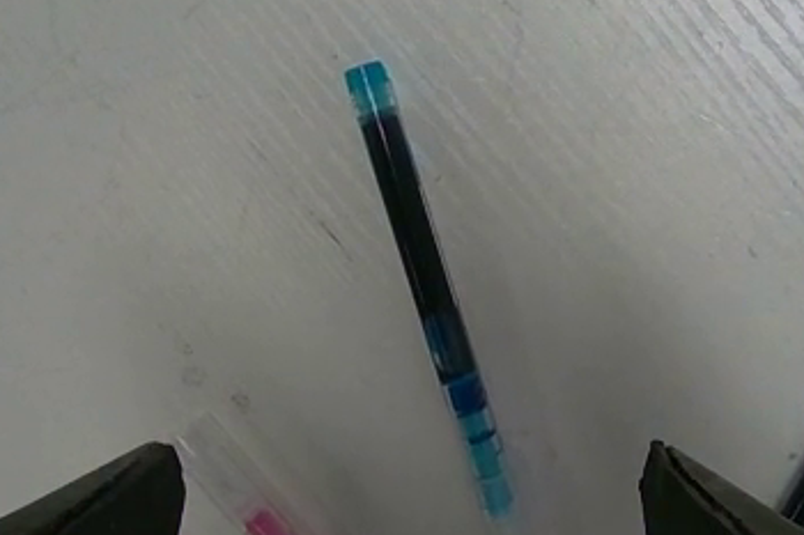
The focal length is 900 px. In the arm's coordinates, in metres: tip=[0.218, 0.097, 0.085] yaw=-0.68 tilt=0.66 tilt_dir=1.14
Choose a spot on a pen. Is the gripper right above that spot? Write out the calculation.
Pen: pixel (214, 462)
Spot straight below the gripper: (480, 361)
Gap right in the picture ~ -0.073 m
Gap up in the picture ~ -0.033 m
Picture right, in the arm's axes = (cos(yaw), sin(yaw)) = (cos(-0.68), sin(-0.68)) = (0.778, -0.629)
Picture up, in the arm's axes = (-sin(yaw), cos(yaw)) = (0.629, 0.778)
Move = gap right * picture right + gap up * picture up = -0.073 * (0.778, -0.629) + (-0.033) * (0.629, 0.778) = (-0.078, 0.020) m
Target = tip + move = (0.218, 0.097) + (-0.078, 0.020) = (0.140, 0.117) m
Distance to move = sqrt((-0.078)**2 + 0.020**2) = 0.081 m
Lined up (within 0.02 m)? 0.081 >= 0.02, so no
